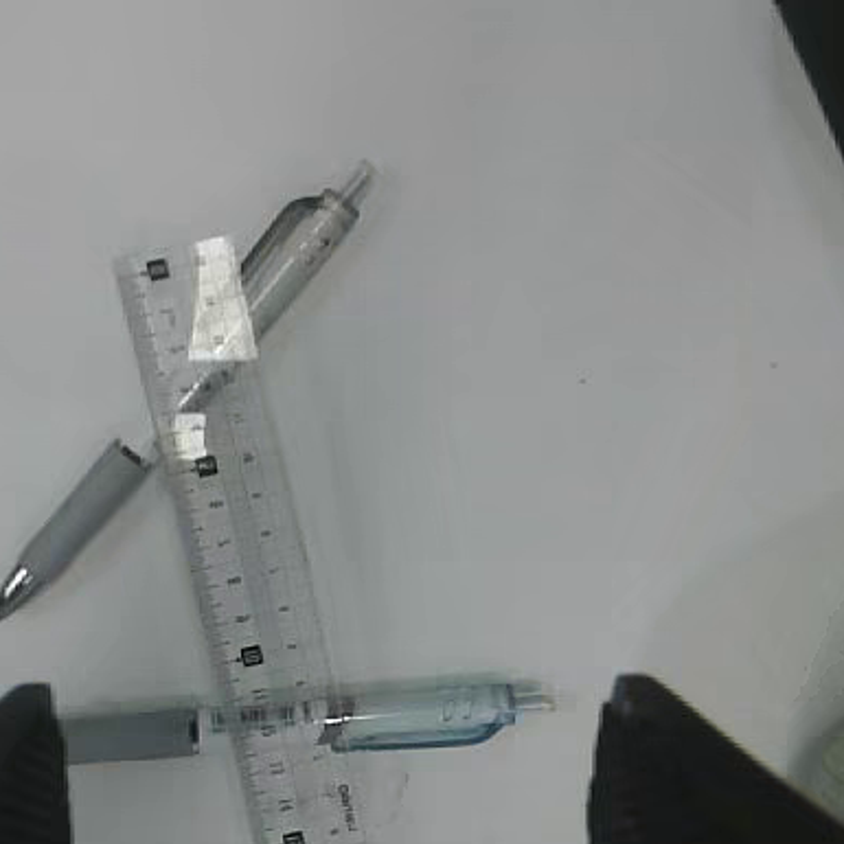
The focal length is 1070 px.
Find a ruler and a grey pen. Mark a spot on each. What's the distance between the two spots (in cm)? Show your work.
Ruler: pixel (183, 294), depth ≈ 27.6 cm
Grey pen: pixel (310, 229), depth ≈ 27.0 cm
Difference across the image ≈ 3.6 cm
Depth difference = 27.6 - 27.0 = 0.6 cm
Straight-line distance = sqrt(difference across the image^2 + depth difference^2) = sqrt(3.6^2 + 0.6^2) = 3.6 cm
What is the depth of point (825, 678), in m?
0.298
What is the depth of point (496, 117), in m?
0.281
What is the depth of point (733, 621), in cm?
29.5
